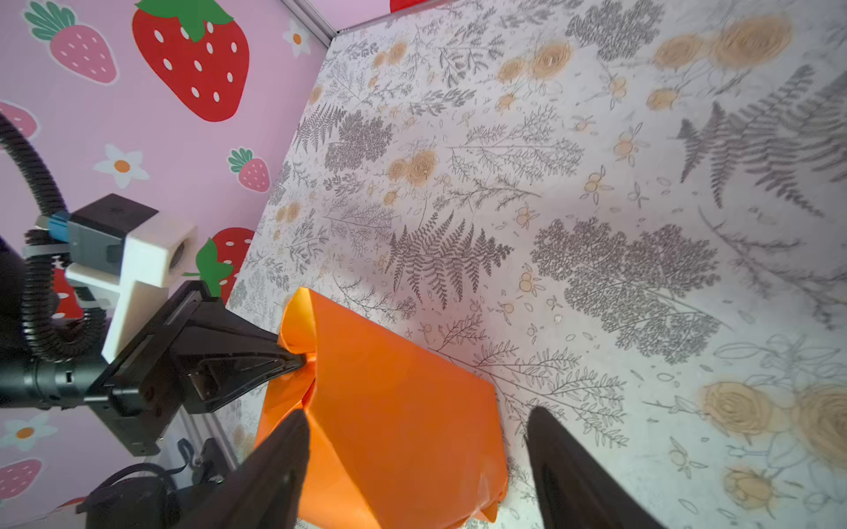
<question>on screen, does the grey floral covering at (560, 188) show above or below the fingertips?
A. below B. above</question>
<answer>B</answer>
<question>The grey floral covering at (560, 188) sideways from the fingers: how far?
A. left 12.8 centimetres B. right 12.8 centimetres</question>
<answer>B</answer>
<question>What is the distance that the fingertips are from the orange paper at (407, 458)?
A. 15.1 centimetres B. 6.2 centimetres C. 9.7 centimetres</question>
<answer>B</answer>
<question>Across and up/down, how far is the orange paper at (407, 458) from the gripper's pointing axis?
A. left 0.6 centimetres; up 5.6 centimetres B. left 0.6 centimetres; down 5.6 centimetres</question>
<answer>B</answer>
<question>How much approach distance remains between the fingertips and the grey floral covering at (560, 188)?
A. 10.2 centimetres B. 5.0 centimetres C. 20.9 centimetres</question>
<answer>C</answer>
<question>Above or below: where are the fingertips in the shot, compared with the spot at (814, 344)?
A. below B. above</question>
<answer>A</answer>
